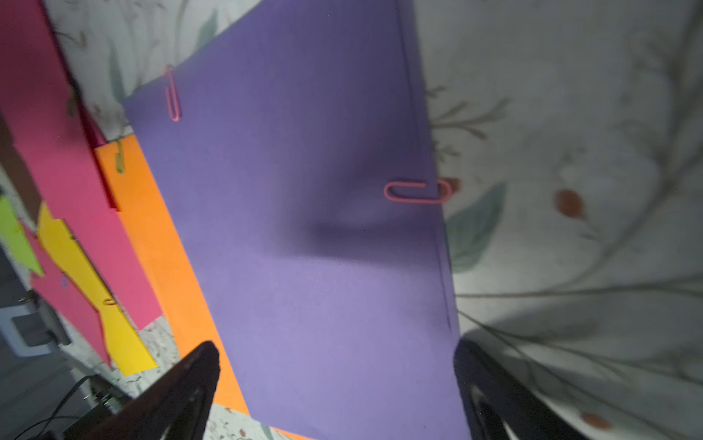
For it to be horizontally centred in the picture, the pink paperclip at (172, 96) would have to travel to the right.
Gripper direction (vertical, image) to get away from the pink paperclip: down.
